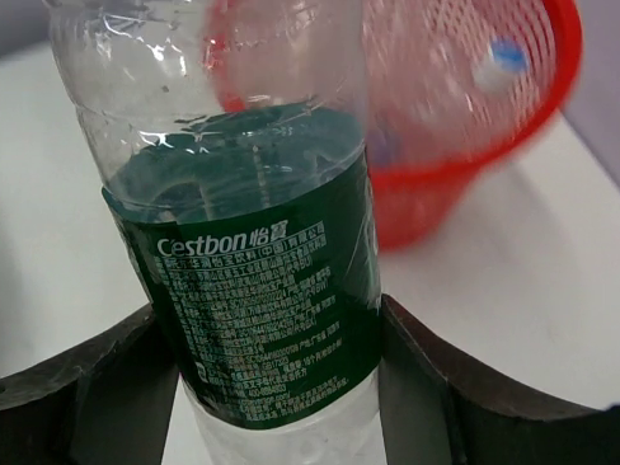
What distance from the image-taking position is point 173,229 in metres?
0.094

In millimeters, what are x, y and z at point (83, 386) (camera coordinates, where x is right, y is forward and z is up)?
(-37, 79, -25)

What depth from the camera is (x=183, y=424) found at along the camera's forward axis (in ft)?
1.463

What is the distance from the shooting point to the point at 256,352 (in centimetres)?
10.5

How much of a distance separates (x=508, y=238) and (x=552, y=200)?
65mm

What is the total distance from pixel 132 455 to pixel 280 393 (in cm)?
3.3

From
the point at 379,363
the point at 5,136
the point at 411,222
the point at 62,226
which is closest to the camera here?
the point at 379,363

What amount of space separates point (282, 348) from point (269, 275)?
1.8 centimetres

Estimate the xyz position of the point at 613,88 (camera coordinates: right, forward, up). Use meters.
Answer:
(0.292, 0.486, 0.139)

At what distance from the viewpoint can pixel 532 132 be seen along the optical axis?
30.6cm

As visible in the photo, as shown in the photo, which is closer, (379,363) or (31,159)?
(379,363)

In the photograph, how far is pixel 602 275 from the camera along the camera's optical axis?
1.588 ft

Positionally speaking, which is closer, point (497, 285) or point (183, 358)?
point (183, 358)

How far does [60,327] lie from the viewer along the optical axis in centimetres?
48.7

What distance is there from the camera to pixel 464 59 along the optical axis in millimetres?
413

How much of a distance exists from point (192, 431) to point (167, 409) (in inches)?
13.83

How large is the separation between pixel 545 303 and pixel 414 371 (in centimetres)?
43.7

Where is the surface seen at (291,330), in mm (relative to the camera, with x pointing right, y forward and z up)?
(-4, 105, -21)

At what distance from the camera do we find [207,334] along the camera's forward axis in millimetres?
105

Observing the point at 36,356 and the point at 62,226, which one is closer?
the point at 36,356

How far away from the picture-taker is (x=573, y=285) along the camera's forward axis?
1.578ft

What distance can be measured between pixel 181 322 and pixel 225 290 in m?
0.015

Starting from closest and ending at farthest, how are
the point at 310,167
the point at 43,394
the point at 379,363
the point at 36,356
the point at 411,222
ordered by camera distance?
1. the point at 43,394
2. the point at 310,167
3. the point at 379,363
4. the point at 411,222
5. the point at 36,356
